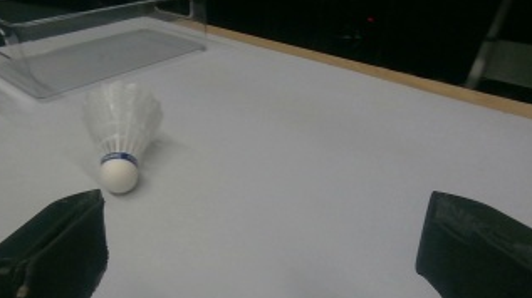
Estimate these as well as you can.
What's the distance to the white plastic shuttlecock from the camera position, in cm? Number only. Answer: 27.3
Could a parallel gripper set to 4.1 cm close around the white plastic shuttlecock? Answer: No
